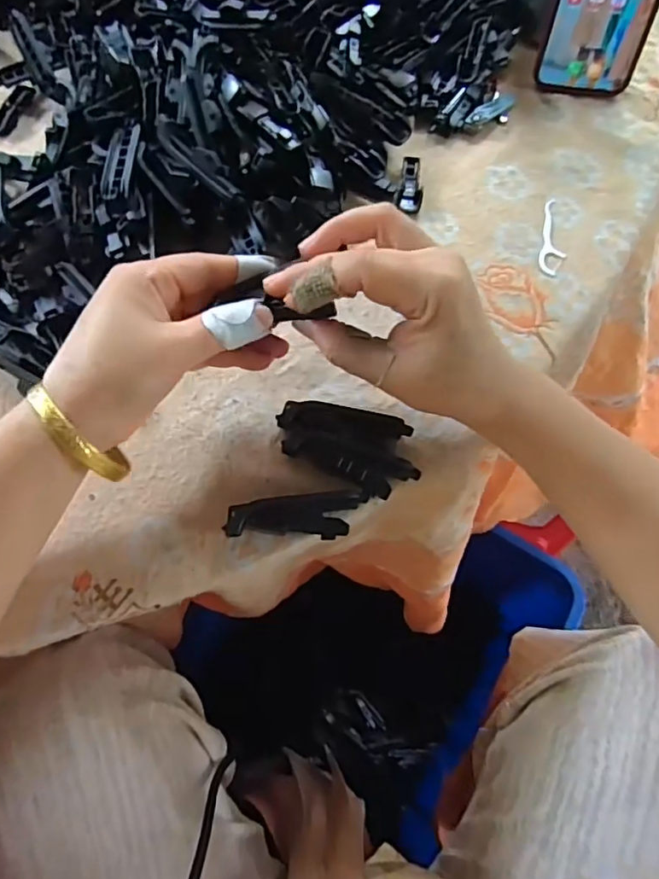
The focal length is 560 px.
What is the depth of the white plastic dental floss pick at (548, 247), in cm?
39.0
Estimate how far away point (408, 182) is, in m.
0.402
